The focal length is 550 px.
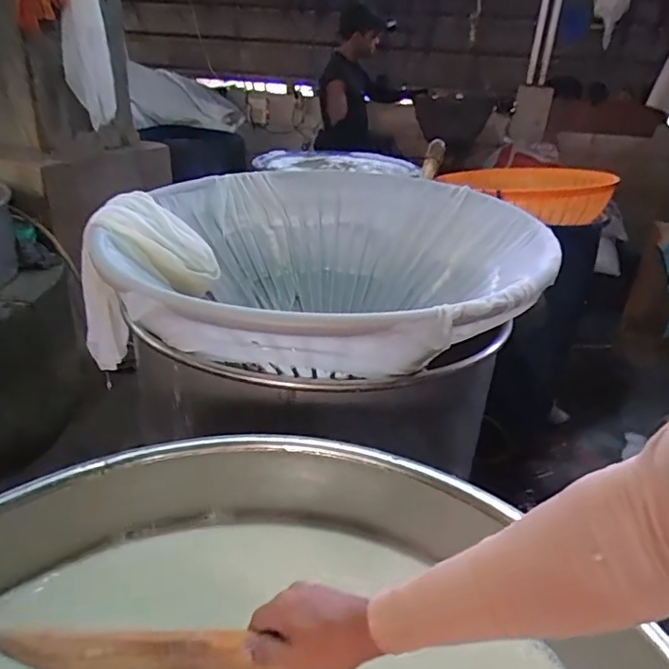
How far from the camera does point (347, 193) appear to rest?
1.468 metres

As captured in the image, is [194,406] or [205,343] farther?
[194,406]

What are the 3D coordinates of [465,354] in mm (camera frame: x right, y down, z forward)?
(222, 34, 922)

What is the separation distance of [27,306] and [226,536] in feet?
4.036

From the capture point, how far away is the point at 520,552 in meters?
0.399

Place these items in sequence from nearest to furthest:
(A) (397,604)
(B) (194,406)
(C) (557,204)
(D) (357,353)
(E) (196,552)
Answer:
(A) (397,604) → (E) (196,552) → (D) (357,353) → (B) (194,406) → (C) (557,204)

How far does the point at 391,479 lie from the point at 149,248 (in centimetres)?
66.9

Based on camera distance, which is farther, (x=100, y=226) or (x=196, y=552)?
(x=100, y=226)

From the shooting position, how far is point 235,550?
0.707 m

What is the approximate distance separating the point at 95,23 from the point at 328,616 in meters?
2.104

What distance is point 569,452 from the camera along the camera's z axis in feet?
6.493

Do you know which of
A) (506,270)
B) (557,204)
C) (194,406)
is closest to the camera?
(194,406)

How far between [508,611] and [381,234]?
1.139m

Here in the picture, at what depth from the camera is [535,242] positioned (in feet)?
3.536

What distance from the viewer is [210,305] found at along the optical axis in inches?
29.77

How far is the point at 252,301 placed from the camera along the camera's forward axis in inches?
55.19

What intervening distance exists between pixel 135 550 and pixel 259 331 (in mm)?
318

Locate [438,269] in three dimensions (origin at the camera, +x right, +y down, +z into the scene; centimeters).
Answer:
(25.5, -16.0, 134.2)

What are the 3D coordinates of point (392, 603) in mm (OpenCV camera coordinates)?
(48, 219, 445)

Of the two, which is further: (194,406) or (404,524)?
(194,406)

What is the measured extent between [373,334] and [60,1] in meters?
1.658

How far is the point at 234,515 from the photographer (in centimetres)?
76.3

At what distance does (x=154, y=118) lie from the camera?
8.471 ft
